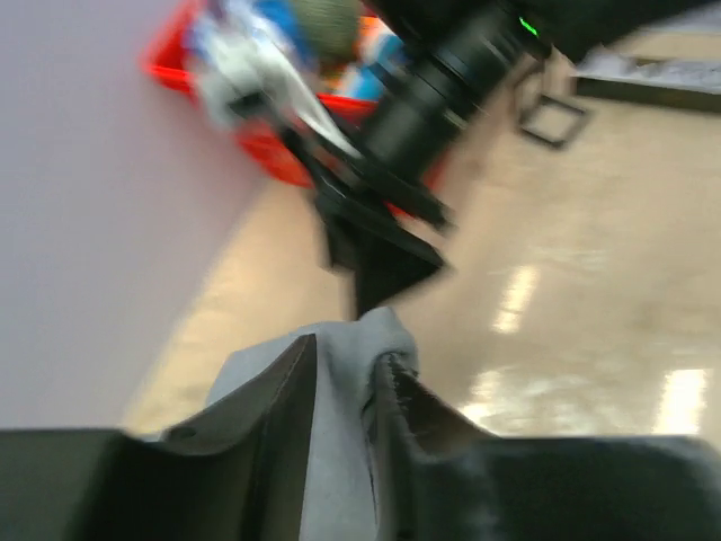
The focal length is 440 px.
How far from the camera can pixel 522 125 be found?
60.0 centimetres

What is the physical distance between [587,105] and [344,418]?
603 mm

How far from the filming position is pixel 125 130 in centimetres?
47.5

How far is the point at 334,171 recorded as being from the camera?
0.743 ft

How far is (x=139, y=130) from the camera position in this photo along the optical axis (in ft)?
1.606

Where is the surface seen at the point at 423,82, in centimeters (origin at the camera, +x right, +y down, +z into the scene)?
(2.8, -9.9, 22.5)

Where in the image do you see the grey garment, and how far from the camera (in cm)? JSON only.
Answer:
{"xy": [339, 428], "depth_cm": 14.6}

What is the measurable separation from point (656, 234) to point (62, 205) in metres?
0.639

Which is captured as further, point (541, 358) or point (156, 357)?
point (156, 357)

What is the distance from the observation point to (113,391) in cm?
55.0

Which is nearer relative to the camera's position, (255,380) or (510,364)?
(255,380)

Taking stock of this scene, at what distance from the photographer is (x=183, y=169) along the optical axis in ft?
1.818

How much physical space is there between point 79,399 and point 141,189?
0.258 meters

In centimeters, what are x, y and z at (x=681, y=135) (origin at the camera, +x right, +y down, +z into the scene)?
(38.6, -17.0, 53.5)

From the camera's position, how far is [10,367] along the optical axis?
0.438 meters

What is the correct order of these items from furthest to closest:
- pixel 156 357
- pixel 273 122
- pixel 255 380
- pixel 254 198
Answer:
1. pixel 254 198
2. pixel 156 357
3. pixel 273 122
4. pixel 255 380

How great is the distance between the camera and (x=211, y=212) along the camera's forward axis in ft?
2.006

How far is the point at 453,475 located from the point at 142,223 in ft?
1.853
